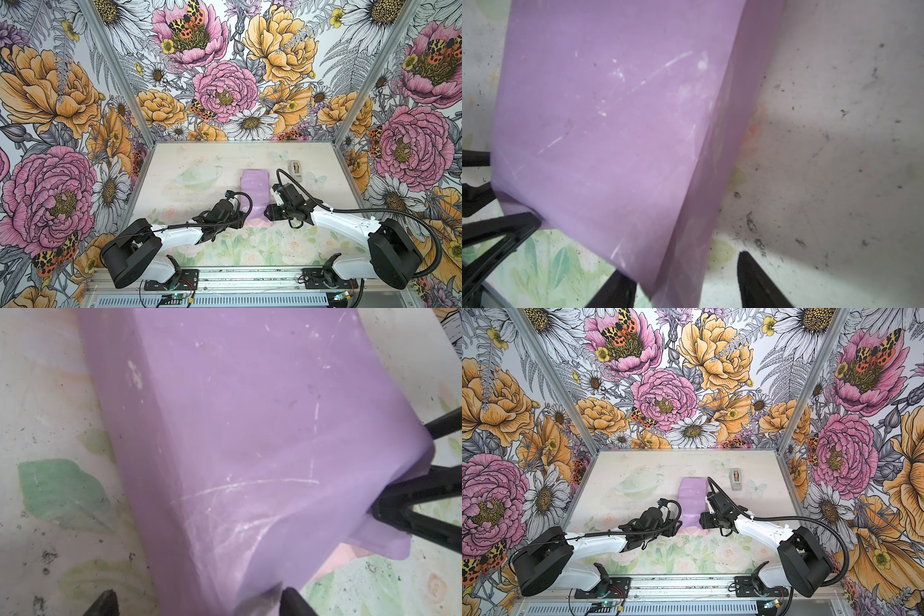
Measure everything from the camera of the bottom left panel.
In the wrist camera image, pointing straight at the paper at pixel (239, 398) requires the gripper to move up.
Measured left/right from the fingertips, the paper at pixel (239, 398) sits 15mm right.
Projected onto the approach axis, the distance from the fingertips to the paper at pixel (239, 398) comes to 27mm.
